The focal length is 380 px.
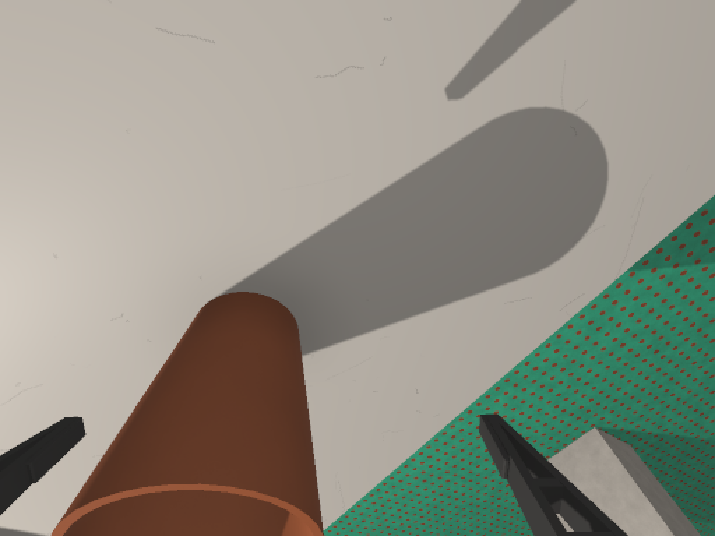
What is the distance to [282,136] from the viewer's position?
16.7 cm

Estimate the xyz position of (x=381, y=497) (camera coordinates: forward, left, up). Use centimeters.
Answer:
(200.2, -13.0, -122.3)

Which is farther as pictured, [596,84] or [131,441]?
[596,84]

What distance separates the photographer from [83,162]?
16.5 cm

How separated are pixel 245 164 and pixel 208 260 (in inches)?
2.19

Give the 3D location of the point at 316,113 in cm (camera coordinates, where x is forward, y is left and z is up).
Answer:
(16.4, 1.8, 6.7)

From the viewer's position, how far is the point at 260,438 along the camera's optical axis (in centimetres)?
12.6

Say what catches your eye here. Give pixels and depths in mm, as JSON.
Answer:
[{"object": "cup", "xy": [212, 437], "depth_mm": 119}]

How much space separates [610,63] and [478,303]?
133 millimetres

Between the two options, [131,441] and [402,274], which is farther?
[402,274]

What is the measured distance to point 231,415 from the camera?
0.129 metres

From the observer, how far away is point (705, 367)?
1.706m

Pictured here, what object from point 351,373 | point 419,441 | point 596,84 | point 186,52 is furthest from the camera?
point 419,441

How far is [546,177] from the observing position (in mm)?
190

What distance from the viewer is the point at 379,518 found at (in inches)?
83.13

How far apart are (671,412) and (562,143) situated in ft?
7.713

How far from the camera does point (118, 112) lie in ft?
0.511

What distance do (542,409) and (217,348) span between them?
193.8cm
